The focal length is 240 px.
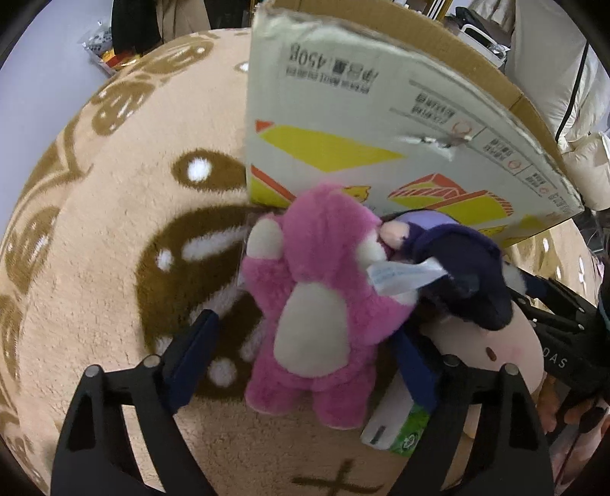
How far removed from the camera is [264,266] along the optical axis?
0.10m

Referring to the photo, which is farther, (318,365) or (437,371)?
(318,365)

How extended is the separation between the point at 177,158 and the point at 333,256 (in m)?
0.14

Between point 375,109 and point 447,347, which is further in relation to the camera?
point 447,347

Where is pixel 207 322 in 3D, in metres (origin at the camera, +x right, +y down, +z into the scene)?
(-0.042, 0.033, 0.096)

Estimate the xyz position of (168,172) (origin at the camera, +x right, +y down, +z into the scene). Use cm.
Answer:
(-9.4, -5.4, 14.1)

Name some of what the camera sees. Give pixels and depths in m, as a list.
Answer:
- rug (114, 229): 0.123 m
- pink plush bear (317, 305): 0.087 m

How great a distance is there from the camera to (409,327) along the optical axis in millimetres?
91

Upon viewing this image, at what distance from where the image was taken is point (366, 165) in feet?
0.32

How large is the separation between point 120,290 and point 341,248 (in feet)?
0.44

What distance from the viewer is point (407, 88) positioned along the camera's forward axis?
5.4cm

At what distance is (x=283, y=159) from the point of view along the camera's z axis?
9.8cm

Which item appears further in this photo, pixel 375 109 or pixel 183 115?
pixel 183 115

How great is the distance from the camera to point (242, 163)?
152 mm

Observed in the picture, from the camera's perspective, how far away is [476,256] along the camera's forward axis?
6.2 cm

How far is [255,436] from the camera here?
4.15 inches

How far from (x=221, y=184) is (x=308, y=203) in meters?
0.08

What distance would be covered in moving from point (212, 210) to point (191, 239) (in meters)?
0.02
